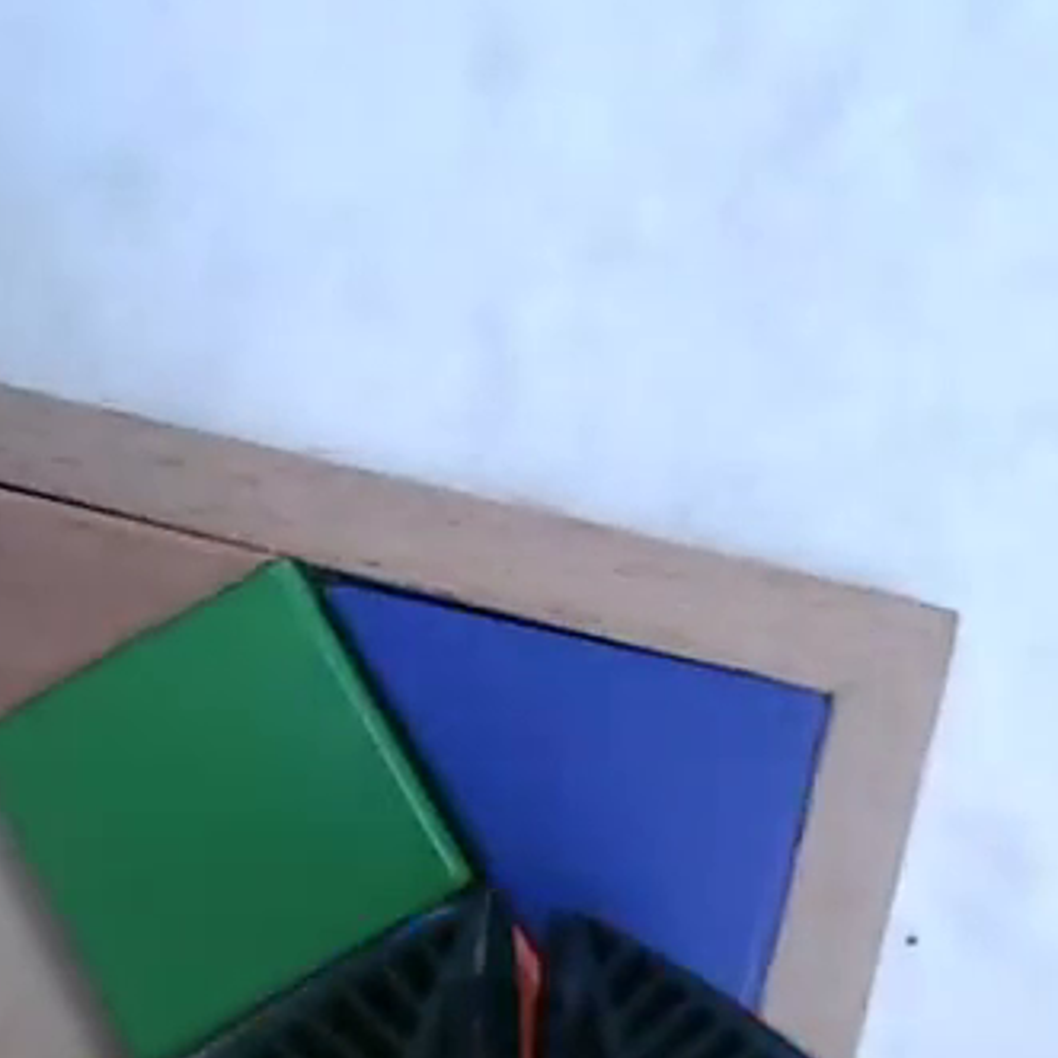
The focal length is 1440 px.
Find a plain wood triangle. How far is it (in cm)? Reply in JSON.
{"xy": [20, 589], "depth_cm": 13.6}
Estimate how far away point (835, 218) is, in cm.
14.2
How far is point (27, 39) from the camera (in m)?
0.15
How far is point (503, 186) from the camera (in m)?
0.14
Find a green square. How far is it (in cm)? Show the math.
Location: (212, 797)
Opposite edges: (52, 906), (384, 720)
Size in pixels = √((384 - 52)² + (906 - 720)²) = 381 px
Real size ≈ 3.5 cm
Distance = focal length × real size / size in pixels = 1440 × 3.5 / 381 = 13.2 cm
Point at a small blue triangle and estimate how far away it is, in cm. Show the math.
Location: (621, 787)
Opposite edges: (518, 908), (581, 637)
Size in pixels = √((581 - 518)² + (908 - 637)²) = 278 px
Real size ≈ 2.5 cm
Distance = focal length × real size / size in pixels = 1440 × 2.5 / 278 = 12.9 cm
